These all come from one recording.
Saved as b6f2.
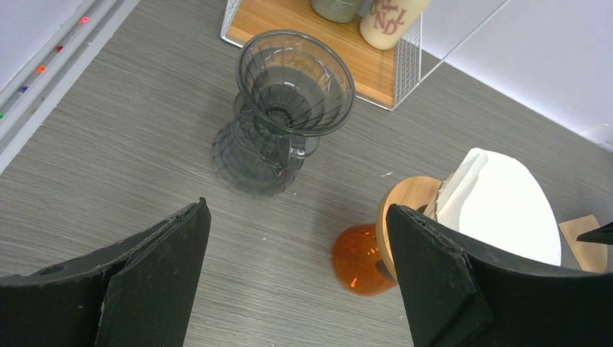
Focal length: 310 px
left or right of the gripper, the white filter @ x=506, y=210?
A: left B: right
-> B
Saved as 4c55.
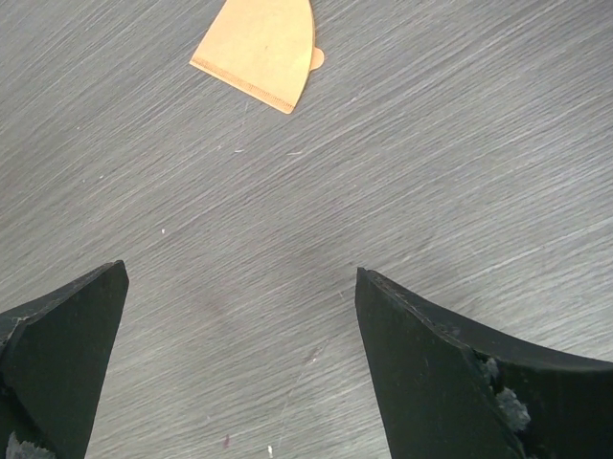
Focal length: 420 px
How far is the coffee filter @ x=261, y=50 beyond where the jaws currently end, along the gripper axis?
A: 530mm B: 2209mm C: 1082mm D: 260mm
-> D
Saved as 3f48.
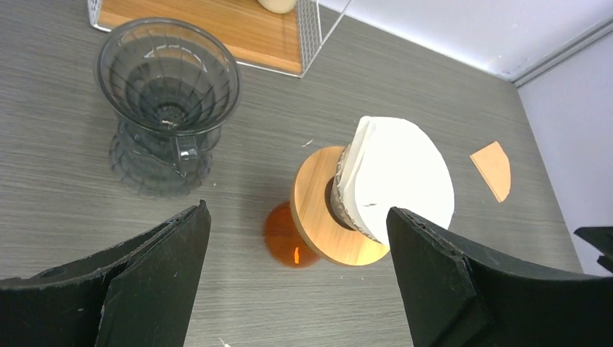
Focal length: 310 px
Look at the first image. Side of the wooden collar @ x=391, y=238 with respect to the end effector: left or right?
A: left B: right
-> B
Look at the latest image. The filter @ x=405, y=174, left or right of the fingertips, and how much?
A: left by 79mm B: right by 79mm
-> B
